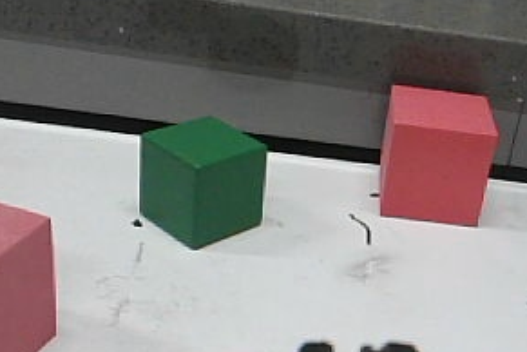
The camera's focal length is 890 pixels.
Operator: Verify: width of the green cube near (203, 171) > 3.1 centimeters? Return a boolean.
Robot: true
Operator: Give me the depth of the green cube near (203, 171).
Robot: About 44.6 centimeters from the camera.
